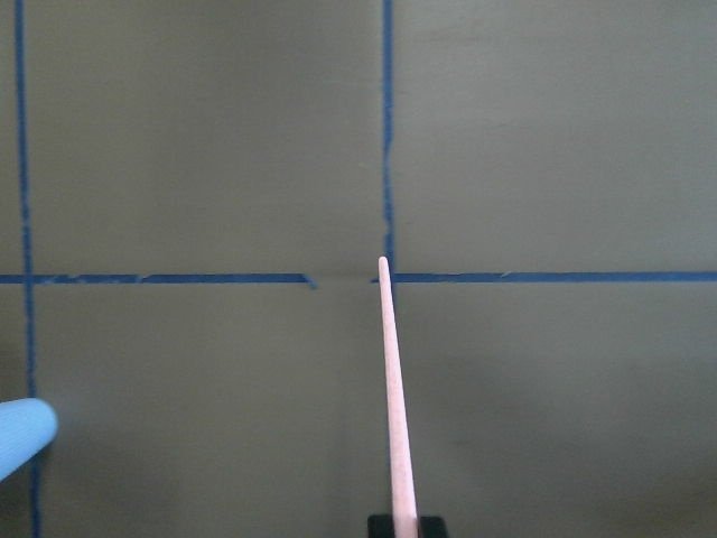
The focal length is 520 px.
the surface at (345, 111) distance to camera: 21 in.
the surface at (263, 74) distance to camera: 21 in.
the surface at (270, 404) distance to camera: 22 in.
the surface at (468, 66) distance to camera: 21 in.
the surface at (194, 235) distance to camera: 22 in.
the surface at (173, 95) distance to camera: 22 in.
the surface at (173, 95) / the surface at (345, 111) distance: 7 in.
